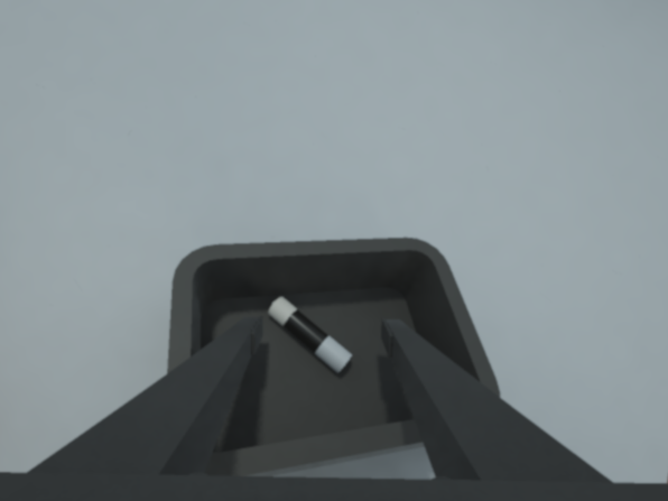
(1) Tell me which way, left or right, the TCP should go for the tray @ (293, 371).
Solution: Left
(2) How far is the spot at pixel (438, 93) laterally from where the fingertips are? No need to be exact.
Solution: Right 0.11 m
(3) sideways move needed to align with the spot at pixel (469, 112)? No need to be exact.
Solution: Right 0.13 m
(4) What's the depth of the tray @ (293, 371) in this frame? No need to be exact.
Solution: 0.17 m
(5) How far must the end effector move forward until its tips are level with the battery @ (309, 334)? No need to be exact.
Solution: 0.01 m
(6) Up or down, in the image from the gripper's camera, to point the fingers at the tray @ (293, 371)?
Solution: Down
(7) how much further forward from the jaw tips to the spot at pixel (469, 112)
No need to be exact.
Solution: 0.19 m
